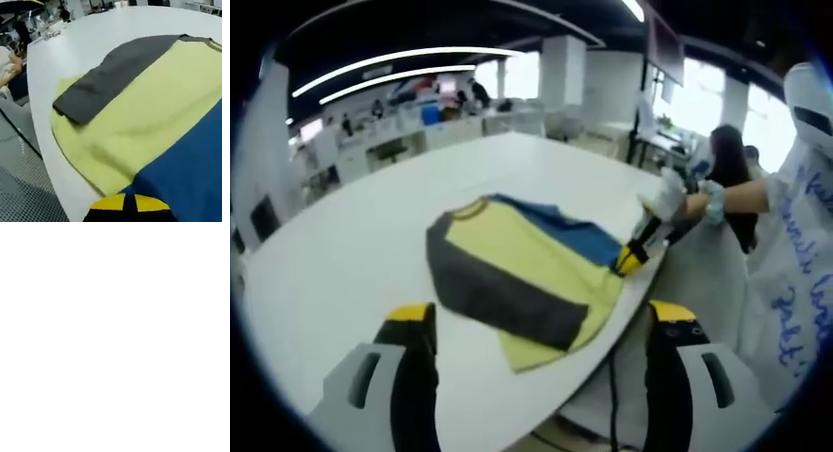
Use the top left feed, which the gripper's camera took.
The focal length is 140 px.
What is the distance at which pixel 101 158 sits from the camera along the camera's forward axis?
0.145 m

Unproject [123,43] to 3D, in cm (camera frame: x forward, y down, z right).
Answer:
(34.1, -17.3, 2.7)

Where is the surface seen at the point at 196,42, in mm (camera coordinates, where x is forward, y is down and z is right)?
(298, -189, 211)

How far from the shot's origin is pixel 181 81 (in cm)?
20.0

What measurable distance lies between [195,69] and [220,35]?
319 mm

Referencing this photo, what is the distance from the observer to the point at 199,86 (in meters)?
0.185

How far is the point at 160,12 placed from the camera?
72.0cm

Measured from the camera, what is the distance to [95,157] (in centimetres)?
14.9

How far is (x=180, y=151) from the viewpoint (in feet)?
0.411

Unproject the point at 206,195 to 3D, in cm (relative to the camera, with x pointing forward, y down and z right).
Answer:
(8.7, 7.0, 8.0)

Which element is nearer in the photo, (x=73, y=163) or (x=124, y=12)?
(x=73, y=163)

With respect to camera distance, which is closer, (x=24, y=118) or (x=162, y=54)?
(x=24, y=118)

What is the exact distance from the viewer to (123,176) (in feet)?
0.410

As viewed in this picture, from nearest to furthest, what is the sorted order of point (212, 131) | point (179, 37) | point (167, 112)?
1. point (212, 131)
2. point (167, 112)
3. point (179, 37)

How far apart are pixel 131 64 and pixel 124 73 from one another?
0.101ft

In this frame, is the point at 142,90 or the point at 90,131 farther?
the point at 142,90

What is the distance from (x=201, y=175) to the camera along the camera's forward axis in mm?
101

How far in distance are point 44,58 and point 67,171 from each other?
0.510 meters

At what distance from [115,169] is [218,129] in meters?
0.122

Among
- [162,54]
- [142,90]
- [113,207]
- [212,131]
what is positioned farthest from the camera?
[162,54]

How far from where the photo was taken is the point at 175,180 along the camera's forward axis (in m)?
0.106

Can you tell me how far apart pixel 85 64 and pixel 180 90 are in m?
0.223

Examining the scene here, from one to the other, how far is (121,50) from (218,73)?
0.214m
